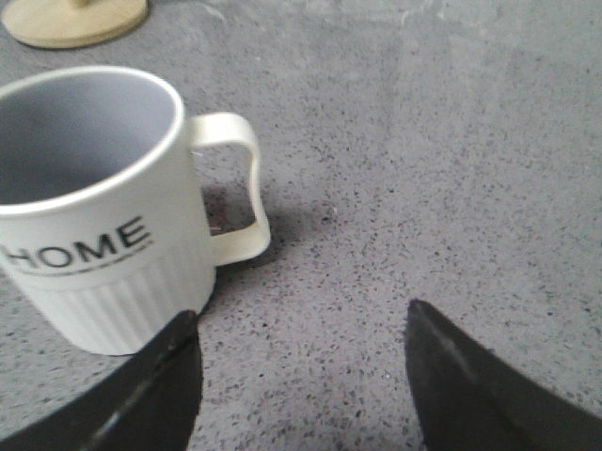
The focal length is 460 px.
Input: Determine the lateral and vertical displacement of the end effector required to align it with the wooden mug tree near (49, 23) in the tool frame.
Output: It's 0.223 metres left and 0.084 metres up in the gripper's frame.
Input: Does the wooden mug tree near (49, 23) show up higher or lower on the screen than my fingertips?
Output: In the photo, the wooden mug tree near (49, 23) appears higher than the fingertips.
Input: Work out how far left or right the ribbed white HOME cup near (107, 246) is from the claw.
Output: Best guess: 0.065 metres left.
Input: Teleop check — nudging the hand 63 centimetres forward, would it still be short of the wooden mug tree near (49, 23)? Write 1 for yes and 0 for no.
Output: 0
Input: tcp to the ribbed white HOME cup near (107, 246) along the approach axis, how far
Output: 0.040 metres ahead.
